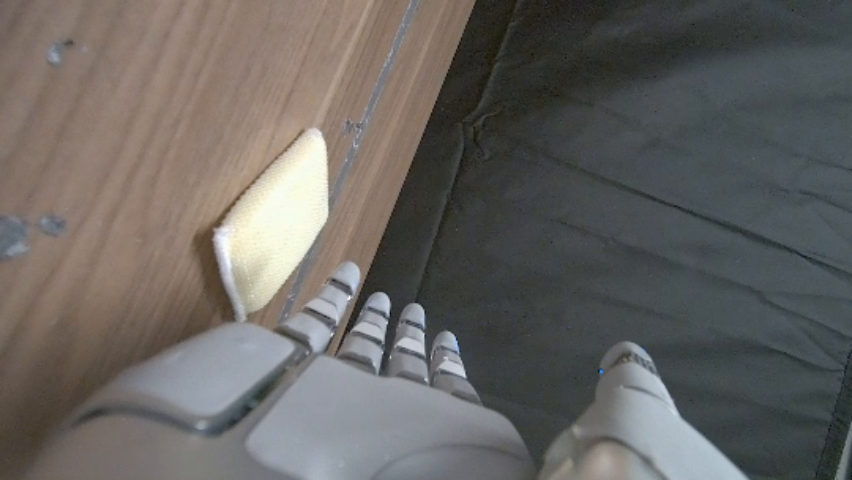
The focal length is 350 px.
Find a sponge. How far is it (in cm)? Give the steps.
Location: (273, 240)
Edges: (224, 288), (327, 154)
Apparent size = √((327 − 224)² + (288 − 154)²) = 169 px
True size ≈ 10.6 cm
Depth = focal length × true size ÷ apparent size = 350 × 10.6 ÷ 169 = 22.0 cm
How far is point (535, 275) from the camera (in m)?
0.587
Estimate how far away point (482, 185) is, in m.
0.589
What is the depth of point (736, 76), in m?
0.615
